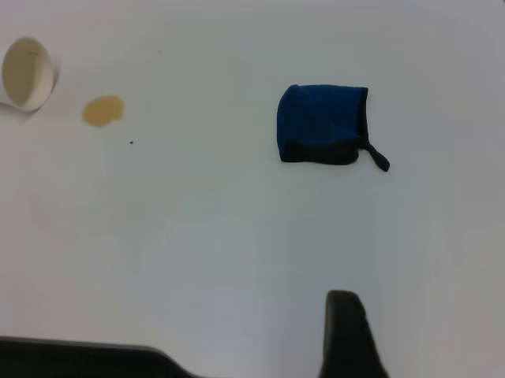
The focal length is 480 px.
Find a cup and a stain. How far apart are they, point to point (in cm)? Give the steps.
Cup: pixel (28, 72), depth ≈ 61.3 cm
Stain: pixel (103, 110), depth ≈ 62.6 cm
Gap in the image plane ≈ 10.2 cm
Depth gap = 62.6 − 61.3 = 1.3 cm
Total distance = √(gap in the image plane² + depth gap²) = √(10.2² + 1.3²) = 10.3 cm
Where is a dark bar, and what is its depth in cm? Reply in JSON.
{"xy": [80, 358], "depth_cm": 46.2}
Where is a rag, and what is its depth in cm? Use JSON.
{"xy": [323, 123], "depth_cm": 60.9}
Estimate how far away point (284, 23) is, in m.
0.717
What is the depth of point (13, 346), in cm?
46.8
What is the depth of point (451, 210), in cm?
55.1
